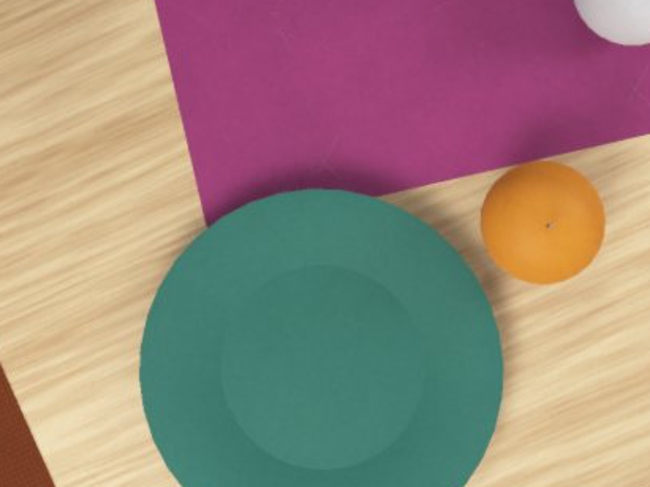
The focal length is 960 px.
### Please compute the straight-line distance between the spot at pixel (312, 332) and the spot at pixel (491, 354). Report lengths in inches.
Approximately 4.1 in

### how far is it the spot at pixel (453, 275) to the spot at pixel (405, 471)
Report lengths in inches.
Approximately 4.6 in

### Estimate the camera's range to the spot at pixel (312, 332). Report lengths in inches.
Approximately 22.3 in

